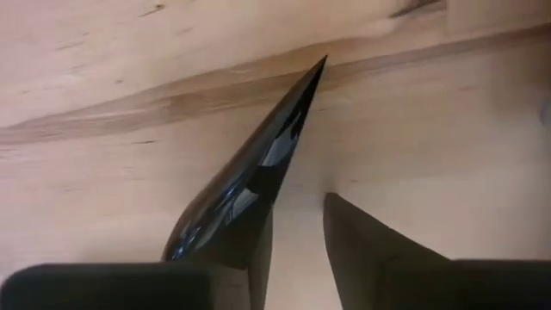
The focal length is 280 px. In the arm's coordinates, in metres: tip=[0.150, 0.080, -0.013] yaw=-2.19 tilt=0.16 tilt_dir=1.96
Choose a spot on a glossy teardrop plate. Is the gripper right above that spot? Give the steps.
Glossy teardrop plate: pixel (250, 172)
Going straight down, the gripper lands at: (300, 200)
Gap right in the picture: about -0.016 m
Gap up in the picture: about 0.023 m
Picture right, in the arm's axes = (cos(yaw), sin(yaw)) = (cos(-2.19), sin(-2.19)) = (-0.580, -0.814)
Picture up, in the arm's axes = (-sin(yaw), cos(yaw)) = (0.814, -0.580)
Move = gap right * picture right + gap up * picture up = -0.016 * (-0.580, -0.814) + 0.023 * (0.814, -0.580) = (0.028, 0.000) m
Goal = tip + move = (0.150, 0.080) + (0.028, 0.000) = (0.178, 0.080) m
Length of the move = sqrt(0.028^2 + 0.000^2) = 0.028 m
Lined up (within 0.02 m)? 0.028 >= 0.02, so no
